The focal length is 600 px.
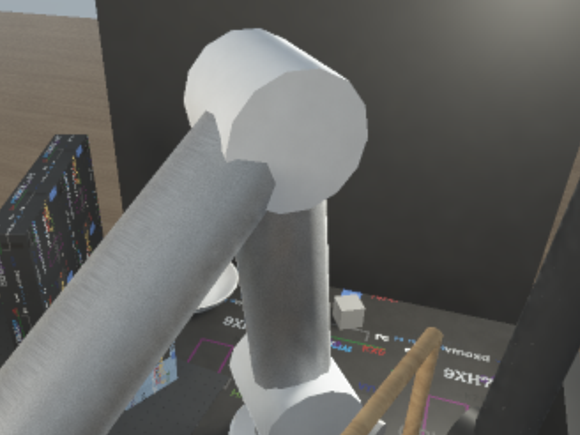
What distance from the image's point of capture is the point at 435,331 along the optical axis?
0.290 m

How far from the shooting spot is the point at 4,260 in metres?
0.689

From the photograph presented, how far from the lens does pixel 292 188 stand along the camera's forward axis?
0.430m

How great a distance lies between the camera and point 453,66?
0.937 metres

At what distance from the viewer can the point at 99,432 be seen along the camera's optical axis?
0.355m

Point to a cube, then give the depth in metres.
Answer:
[349,312], 0.853 metres

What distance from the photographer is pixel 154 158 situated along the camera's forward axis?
116.4cm

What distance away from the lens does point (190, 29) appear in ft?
3.348

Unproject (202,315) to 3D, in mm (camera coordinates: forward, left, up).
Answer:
(878, 131, -146)

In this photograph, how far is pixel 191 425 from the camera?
0.697 meters

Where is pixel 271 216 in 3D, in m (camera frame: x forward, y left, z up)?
(0.461, 0.015, 0.000)
